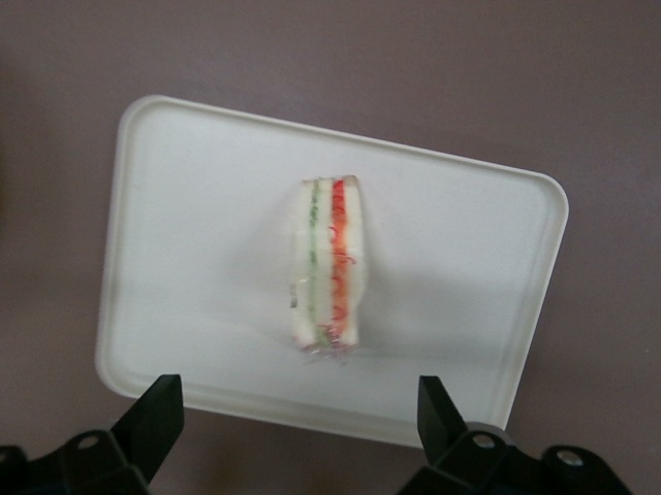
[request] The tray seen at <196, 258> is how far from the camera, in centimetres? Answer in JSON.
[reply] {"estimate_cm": 35.1}
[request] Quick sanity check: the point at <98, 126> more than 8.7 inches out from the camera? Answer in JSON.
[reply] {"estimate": true}
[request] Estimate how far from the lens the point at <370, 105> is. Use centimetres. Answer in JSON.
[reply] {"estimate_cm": 33.2}
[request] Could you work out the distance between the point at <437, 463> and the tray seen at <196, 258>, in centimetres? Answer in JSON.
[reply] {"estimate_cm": 29.8}
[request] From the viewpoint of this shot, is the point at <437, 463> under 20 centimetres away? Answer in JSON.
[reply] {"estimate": true}
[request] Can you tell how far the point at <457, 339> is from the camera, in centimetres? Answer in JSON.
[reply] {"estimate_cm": 36.5}
